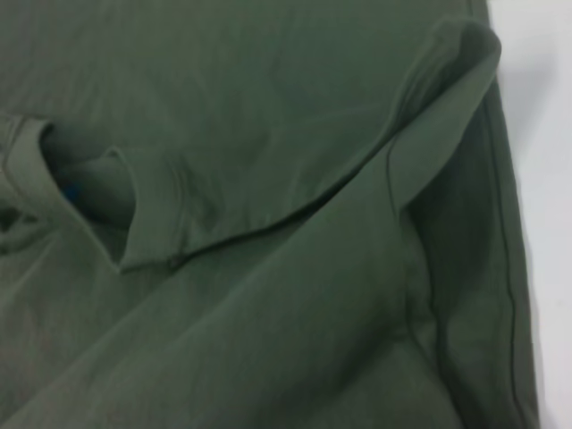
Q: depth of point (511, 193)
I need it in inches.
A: In camera coordinates, point (511, 193) has a depth of 9 in.
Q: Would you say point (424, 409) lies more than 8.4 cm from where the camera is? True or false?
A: true
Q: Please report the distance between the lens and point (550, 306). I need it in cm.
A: In this image, the depth of point (550, 306) is roughly 21 cm.
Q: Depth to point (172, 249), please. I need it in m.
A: Point (172, 249) is at a depth of 0.27 m.
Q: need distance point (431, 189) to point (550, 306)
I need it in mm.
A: Point (550, 306) lies at a distance from point (431, 189) of about 72 mm.
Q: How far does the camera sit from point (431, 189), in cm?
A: The estimated depth of point (431, 189) from the camera is 25 cm.
